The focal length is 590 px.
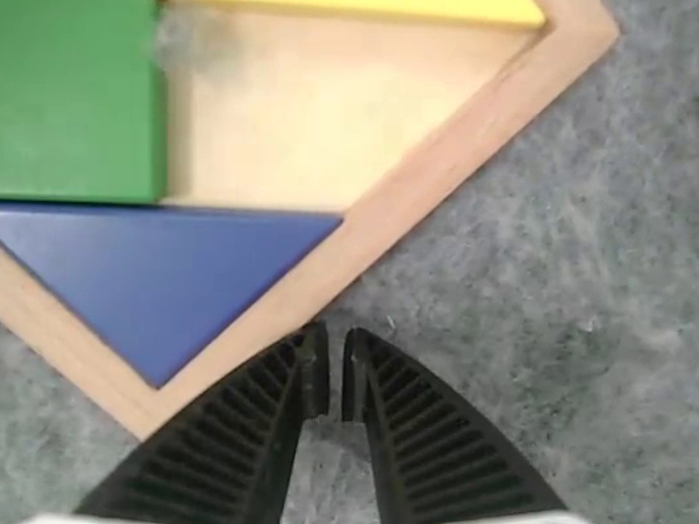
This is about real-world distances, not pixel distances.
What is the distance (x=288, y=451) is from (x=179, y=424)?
0.064 feet

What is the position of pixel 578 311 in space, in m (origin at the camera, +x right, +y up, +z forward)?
(0.050, -0.011, 0.128)

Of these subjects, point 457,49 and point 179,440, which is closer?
point 179,440

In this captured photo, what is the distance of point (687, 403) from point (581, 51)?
0.083 meters

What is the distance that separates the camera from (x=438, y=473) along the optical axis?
86 mm

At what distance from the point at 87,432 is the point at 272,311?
0.047 metres

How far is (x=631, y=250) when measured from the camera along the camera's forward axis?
0.414 ft

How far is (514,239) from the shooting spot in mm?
124

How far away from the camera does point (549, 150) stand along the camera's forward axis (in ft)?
0.398

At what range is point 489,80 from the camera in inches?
4.58

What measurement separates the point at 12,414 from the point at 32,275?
3.2 centimetres

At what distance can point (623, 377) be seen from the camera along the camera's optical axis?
0.431ft

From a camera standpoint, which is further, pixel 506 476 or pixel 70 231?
pixel 70 231

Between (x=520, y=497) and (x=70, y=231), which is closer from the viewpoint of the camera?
(x=520, y=497)

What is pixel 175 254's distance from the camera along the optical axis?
0.369 feet

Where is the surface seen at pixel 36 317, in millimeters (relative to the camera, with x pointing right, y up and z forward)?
(-58, -10, 112)

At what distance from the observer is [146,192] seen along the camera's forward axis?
0.109m

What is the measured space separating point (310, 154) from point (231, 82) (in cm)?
2.0

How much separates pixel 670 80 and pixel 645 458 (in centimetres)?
8.5

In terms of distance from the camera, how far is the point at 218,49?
11.2 cm

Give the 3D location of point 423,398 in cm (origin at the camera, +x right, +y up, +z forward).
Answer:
(1.3, -2.3, 10.1)
